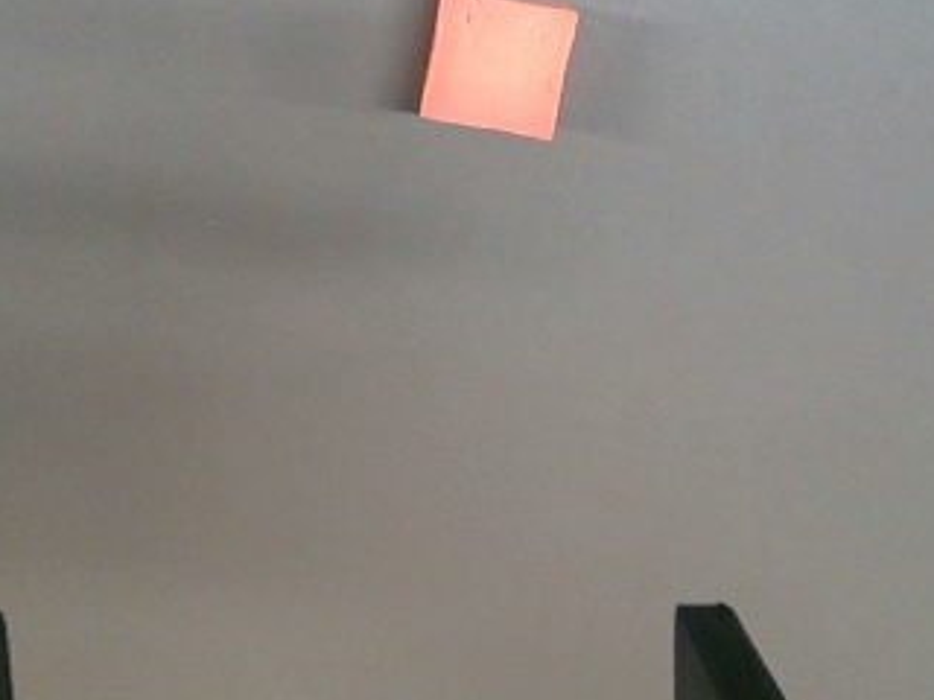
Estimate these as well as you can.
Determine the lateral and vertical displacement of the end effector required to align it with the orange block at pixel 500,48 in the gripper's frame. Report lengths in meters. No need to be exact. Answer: To center the orange block at pixel 500,48 on the tool axis, the gripper moves 0.05 meters to the right and 0.09 meters up.
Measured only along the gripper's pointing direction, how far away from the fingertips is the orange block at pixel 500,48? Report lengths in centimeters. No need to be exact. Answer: The orange block at pixel 500,48: 36 centimeters.
